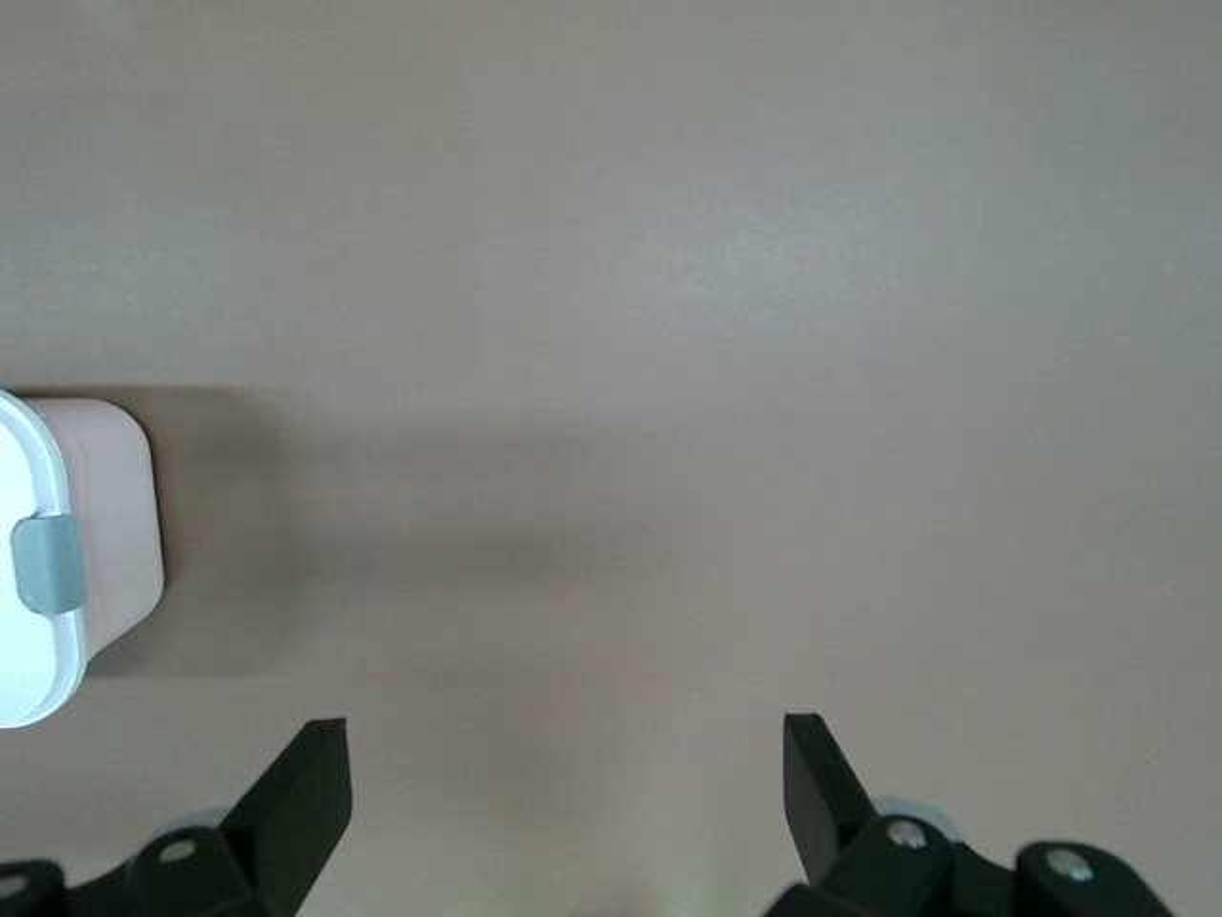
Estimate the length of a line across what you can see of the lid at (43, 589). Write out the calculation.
Actual size ≈ 20.0 cm
Edges: (43, 426), (43, 717)
Apparent size = 717 - 426 = 291 px
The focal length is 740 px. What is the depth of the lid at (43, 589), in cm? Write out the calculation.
Depth = focal length × actual size / apparent size = 740 × 20.0 / 291 = 50.9 cm
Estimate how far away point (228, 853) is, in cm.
10.7
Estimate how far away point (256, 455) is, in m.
0.619
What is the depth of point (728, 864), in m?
0.670
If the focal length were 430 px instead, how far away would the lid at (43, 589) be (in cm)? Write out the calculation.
Depth = focal length × actual size / apparent size = 430 × 20.0 / 291 = 29.6 cm
